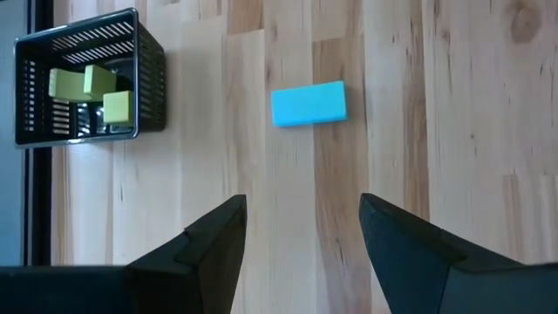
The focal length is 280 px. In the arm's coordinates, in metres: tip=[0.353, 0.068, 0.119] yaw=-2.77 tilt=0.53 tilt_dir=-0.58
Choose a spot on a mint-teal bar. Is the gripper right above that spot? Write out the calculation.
Mint-teal bar: at (307, 105)
Spot straight below the gripper: (345, 193)
Offset right in the picture ≈ -0.027 m
Offset up in the picture ≈ 0.073 m
Picture right, in the arm's axes = (cos(yaw), sin(yaw)) = (cos(-2.77), sin(-2.77)) = (-0.932, -0.363)
Picture up, in the arm's axes = (-sin(yaw), cos(yaw)) = (0.363, -0.932)
Move = offset right · picture right + offset up · picture up = -0.027 · (-0.932, -0.363) + 0.073 · (0.363, -0.932) = (0.052, -0.058) m
New position = tip + move = (0.353, 0.068) + (0.052, -0.058) = (0.405, 0.010) m
Distance to move = √(0.052² + (-0.058)²) = 0.078 m
Lined up (within 0.02 m)? 0.078 ≥ 0.02, so no
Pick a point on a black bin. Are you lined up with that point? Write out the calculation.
Black bin: at (107, 40)
Spot straight below the gripper: (345, 193)
Offset right in the picture ≈ -0.224 m
Offset up in the picture ≈ 0.150 m
Picture right, in the arm's axes = (cos(yaw), sin(yaw)) = (cos(-2.77), sin(-2.77)) = (-0.932, -0.363)
Picture up, in the arm's axes = (-sin(yaw), cos(yaw)) = (0.363, -0.932)
Move = offset right · picture right + offset up · picture up = -0.224 · (-0.932, -0.363) + 0.150 · (0.363, -0.932) = (0.263, -0.058) m
New position = tip + move = (0.353, 0.068) + (0.263, -0.058) = (0.616, 0.010) m
Distance to move = √(0.263² + (-0.058)²) = 0.269 m
Lined up (within 0.02 m)? 0.269 ≥ 0.02, so no
